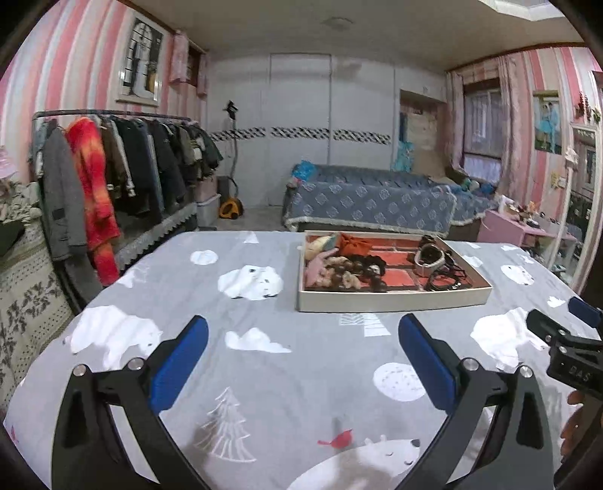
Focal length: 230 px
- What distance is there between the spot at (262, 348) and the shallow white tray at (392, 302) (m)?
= 0.189
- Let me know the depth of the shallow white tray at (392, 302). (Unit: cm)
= 30.7
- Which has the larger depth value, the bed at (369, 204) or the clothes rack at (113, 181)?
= bed
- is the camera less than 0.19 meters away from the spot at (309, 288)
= No
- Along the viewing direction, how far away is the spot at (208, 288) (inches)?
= 14.1
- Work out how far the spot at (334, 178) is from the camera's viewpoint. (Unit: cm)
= 290.5
